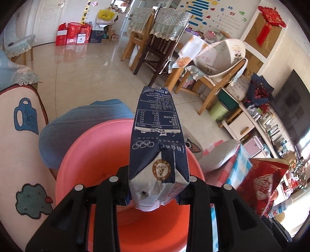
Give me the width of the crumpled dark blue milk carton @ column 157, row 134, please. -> 38 millimeters.
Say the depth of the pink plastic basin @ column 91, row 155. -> 157 millimeters.
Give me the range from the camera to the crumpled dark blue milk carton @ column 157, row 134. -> 85 millimeters.
